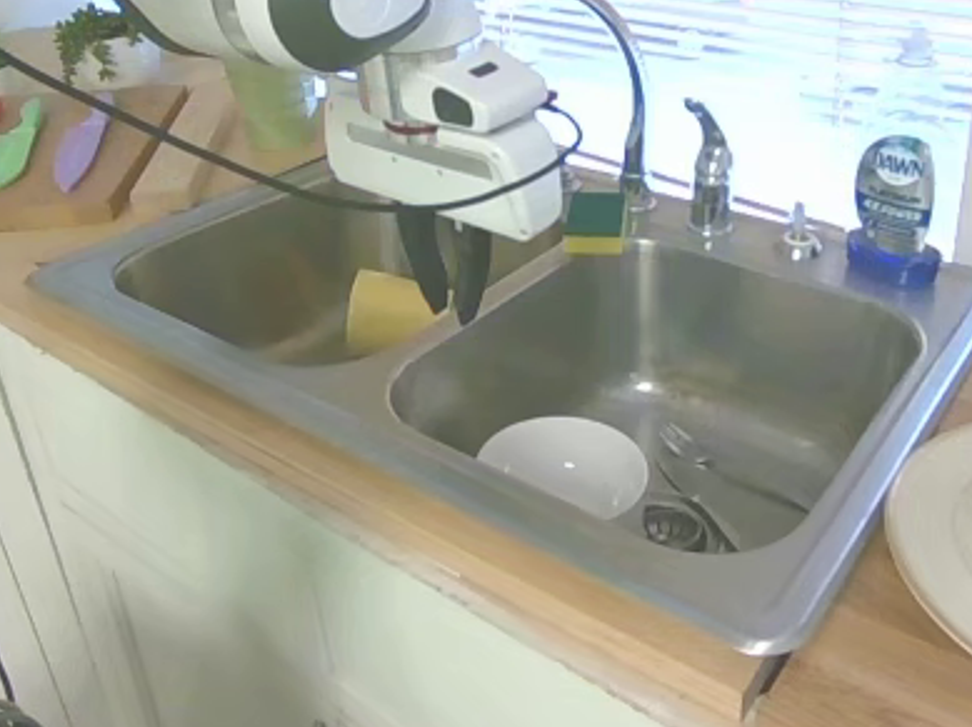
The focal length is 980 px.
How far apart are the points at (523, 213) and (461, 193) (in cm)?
5.7
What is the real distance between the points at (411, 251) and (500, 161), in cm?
15.9
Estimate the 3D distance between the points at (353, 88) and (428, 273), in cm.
15.0
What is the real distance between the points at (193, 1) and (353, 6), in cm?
9.5
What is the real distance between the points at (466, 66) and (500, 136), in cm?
5.3
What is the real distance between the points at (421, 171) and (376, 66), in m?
0.089
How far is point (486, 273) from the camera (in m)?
0.721
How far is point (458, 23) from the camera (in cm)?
62.5
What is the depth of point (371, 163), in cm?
71.6
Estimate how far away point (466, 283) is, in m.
0.718
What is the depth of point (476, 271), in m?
0.708
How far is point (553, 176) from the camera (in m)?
0.650
